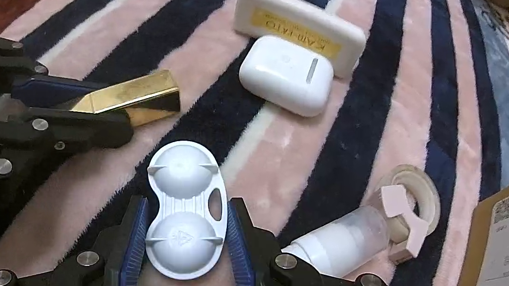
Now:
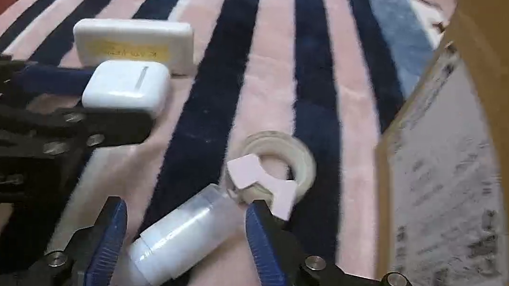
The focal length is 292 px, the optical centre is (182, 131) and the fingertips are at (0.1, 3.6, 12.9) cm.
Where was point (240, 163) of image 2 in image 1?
[391, 191]
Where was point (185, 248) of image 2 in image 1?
[337, 265]
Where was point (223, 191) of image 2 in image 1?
[378, 215]
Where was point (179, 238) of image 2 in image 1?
[337, 252]
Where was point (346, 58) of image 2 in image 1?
[467, 112]
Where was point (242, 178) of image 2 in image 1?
[391, 207]
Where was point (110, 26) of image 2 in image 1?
[282, 0]
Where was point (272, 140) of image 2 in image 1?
[414, 176]
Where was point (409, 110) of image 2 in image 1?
out of view
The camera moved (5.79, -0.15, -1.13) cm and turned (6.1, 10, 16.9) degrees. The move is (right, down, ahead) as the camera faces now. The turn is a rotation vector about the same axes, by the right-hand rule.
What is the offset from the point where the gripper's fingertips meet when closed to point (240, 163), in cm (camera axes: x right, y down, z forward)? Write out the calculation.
Match in image 1: (391, 191)
Lens distortion: too large to triangulate
Estimated depth: about 13.6 cm
Right of the camera = (x - centre x) * depth / focal length = (240 - 182) * 13.6 / 292 = 2.7 cm
Down from the camera = (y - centre y) * depth / focal length = (163 - 131) * 13.6 / 292 = 1.5 cm
From the fingertips = (right, down, depth) - fingertips = (2.7, 1.5, 13.6) - (0.1, 3.6, 12.9) = (2.6, -2.1, 0.7) cm
Would the fingertips close on that exact spot? no
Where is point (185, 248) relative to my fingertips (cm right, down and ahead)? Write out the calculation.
Match in image 1: (337, 265)
Lens distortion: too large to triangulate
Estimated depth: about 11.1 cm
Right of the camera: about 0.1 cm
Down from the camera: about 4.7 cm
From the fingertips = (right, down, depth) - fingertips = (0.1, 4.7, 11.1) - (0.1, 3.6, 12.9) = (0.0, 1.1, -1.8) cm
Would the fingertips close on that exact spot? yes
